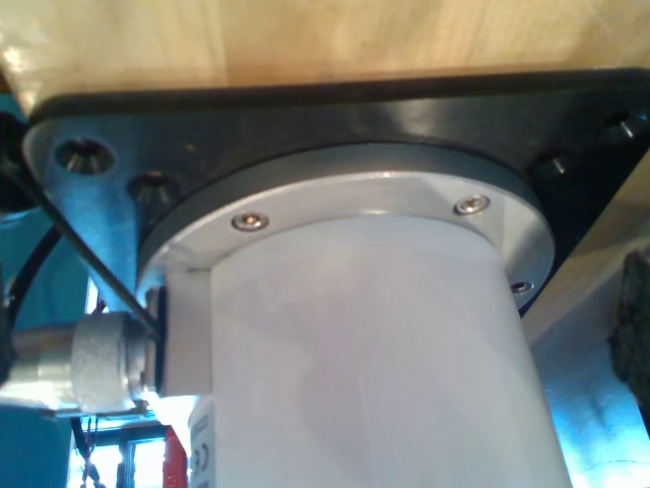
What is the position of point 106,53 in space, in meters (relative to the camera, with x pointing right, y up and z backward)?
(-0.041, 0.037, -0.119)

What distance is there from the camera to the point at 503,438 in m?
0.148

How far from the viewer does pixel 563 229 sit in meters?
0.190

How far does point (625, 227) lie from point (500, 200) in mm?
75

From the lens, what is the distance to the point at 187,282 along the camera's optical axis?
152 mm

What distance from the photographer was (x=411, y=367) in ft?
0.479

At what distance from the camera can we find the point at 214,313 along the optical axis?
154mm

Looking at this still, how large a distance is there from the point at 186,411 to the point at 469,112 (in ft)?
0.327

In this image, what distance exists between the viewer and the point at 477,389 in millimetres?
151

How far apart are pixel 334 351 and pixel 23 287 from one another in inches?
5.01

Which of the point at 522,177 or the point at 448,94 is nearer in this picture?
the point at 448,94

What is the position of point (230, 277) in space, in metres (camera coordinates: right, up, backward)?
(-0.022, -0.007, -0.147)

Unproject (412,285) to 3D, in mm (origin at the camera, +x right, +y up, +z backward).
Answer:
(22, -9, -150)

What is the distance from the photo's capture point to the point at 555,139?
15.2cm

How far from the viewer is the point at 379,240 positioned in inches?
5.73

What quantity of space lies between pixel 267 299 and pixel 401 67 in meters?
0.061

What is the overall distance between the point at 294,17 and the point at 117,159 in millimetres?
50

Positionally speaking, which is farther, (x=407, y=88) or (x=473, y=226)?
(x=473, y=226)

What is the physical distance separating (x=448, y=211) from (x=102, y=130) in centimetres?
8.2

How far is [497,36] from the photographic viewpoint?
0.127m
